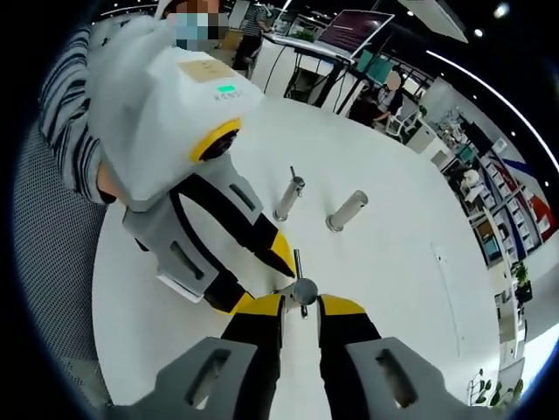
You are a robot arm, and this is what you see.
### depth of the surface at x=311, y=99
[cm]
The camera is 204.3 cm from the surface at x=311, y=99.

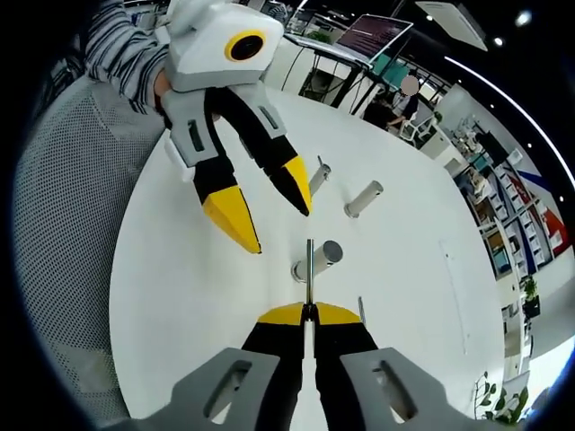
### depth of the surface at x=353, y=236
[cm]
The camera is 25.6 cm from the surface at x=353, y=236.

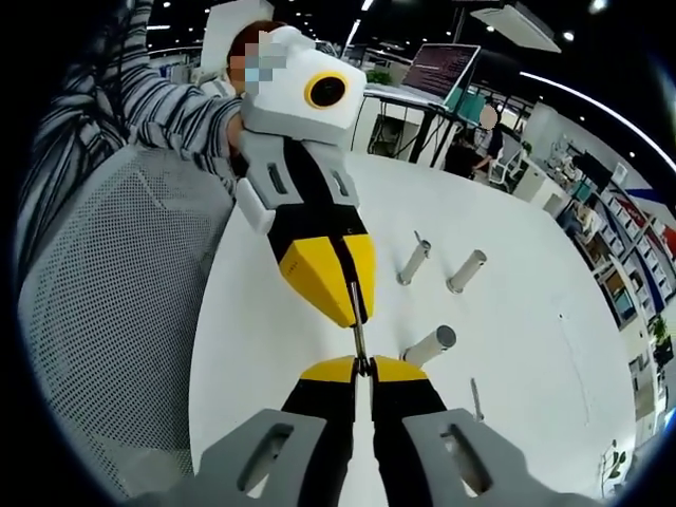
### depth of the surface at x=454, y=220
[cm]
The camera is 39.7 cm from the surface at x=454, y=220.

